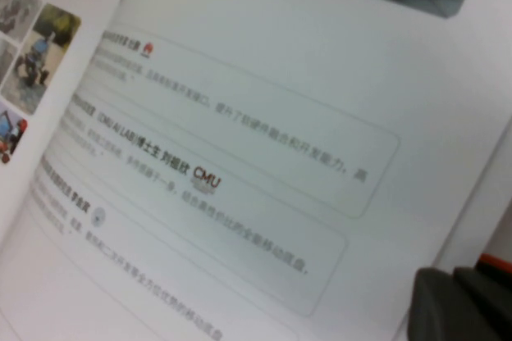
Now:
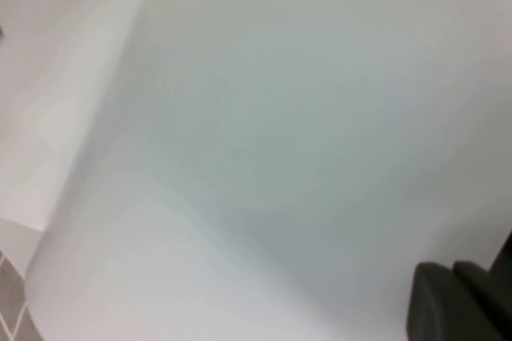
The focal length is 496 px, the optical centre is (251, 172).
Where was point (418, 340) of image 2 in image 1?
on the gripper
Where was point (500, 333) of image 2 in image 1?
on the gripper
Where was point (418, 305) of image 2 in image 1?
on the gripper
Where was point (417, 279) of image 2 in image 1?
on the gripper
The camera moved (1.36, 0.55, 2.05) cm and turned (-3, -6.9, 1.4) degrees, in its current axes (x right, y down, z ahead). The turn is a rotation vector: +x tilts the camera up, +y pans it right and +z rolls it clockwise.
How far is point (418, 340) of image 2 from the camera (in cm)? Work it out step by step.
Match in image 1: it moves with the camera, so can't triangulate
Depth ≈ 11.2 cm
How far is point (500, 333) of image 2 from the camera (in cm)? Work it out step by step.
Match in image 1: it moves with the camera, so can't triangulate
Depth ≈ 8.9 cm
